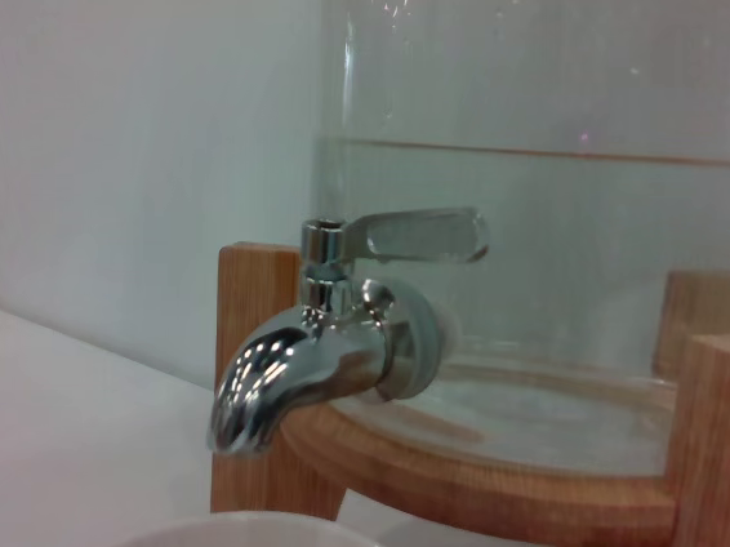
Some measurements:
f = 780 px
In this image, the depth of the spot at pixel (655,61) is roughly 19 cm.
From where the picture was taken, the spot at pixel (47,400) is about 54 cm away.
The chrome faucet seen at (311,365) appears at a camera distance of 19 cm.
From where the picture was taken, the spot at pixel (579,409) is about 21 cm away.
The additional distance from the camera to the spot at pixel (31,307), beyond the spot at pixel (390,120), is 50 cm.
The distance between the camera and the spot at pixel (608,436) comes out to 21 cm.
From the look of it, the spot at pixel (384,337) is 20 cm from the camera.
